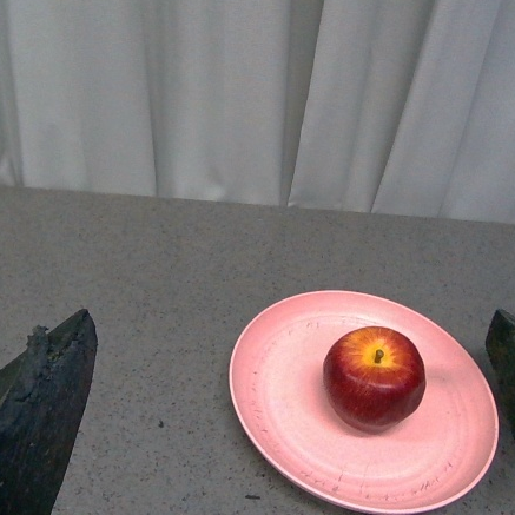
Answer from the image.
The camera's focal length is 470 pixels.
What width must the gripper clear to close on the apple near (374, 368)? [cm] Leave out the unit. 8.0
